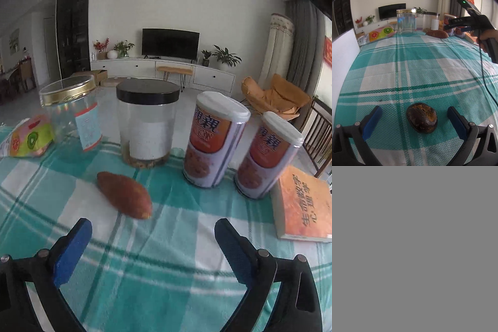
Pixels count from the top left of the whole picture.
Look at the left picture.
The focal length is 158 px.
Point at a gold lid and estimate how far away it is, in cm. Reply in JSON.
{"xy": [69, 96], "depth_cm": 16.7}
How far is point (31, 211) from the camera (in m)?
0.173
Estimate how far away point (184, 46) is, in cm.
171.3
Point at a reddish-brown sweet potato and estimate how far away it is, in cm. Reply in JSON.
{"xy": [125, 195], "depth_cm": 16.3}
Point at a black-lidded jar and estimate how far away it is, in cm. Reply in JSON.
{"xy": [147, 123], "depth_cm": 17.6}
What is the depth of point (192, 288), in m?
0.129
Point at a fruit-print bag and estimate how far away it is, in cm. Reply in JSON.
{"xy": [28, 140], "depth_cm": 22.2}
